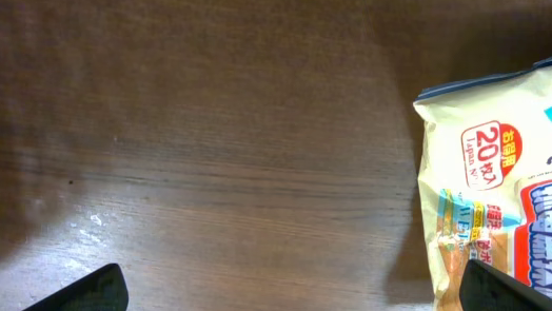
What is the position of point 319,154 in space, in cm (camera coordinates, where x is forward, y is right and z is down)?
(22.1, 2.9, -0.1)

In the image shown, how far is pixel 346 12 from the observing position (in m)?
0.189

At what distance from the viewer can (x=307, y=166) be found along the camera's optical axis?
0.224 metres

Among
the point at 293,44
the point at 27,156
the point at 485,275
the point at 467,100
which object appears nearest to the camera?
the point at 485,275

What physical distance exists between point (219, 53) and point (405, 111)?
0.117m

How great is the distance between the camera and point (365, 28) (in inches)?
7.52

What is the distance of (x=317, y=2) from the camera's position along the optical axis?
18.9 cm

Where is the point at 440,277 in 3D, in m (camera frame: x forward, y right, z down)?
(0.217, 0.109, 0.081)

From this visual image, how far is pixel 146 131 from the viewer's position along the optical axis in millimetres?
226

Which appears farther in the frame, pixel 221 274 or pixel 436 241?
pixel 221 274

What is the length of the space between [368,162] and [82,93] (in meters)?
0.186

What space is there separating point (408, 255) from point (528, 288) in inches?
7.07

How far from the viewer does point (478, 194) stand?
18.8cm

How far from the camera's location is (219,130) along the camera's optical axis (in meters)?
0.221

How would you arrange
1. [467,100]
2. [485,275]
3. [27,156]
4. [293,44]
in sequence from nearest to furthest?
[485,275] → [467,100] → [293,44] → [27,156]

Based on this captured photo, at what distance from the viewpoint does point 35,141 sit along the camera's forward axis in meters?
0.236

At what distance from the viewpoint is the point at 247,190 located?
0.770 ft

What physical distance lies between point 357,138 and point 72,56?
181 millimetres

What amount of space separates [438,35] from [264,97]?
106mm

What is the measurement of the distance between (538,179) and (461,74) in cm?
7.4

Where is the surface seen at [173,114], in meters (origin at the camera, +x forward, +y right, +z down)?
(0.220, -0.064, -0.026)

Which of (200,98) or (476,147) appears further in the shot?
(200,98)

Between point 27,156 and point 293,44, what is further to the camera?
point 27,156
